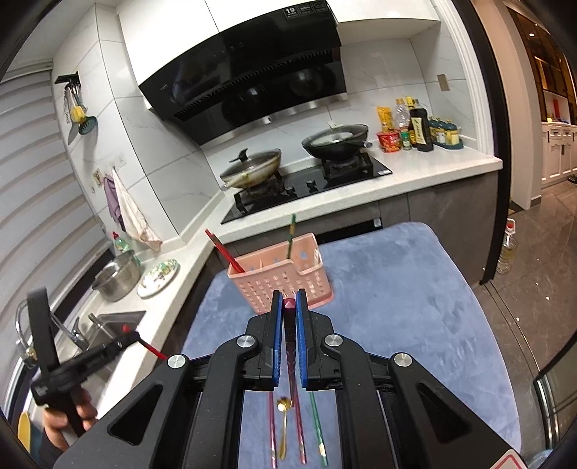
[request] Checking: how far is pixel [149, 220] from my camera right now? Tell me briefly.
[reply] Approximately 33.7 inches.
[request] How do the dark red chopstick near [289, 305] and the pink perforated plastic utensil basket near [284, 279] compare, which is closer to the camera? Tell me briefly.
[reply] It looks like the dark red chopstick is nearer.
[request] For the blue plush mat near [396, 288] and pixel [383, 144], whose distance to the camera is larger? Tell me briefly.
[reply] The more distant is pixel [383, 144].
